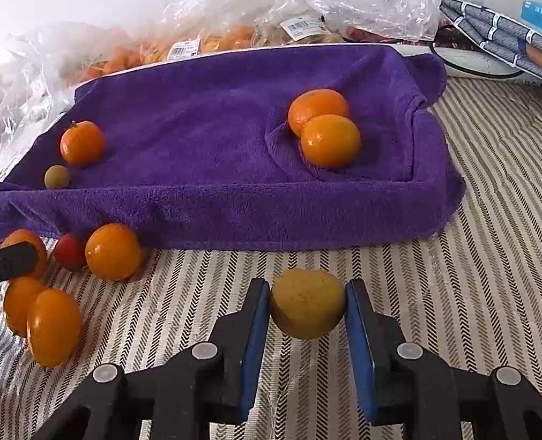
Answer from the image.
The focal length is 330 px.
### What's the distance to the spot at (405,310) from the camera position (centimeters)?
Approx. 13.5 centimeters

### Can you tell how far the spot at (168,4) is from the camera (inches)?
Approx. 15.6 inches

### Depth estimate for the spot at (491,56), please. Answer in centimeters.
Approx. 25.4 centimeters

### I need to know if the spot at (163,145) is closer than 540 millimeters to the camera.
Yep

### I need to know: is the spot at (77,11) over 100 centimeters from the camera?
Nope

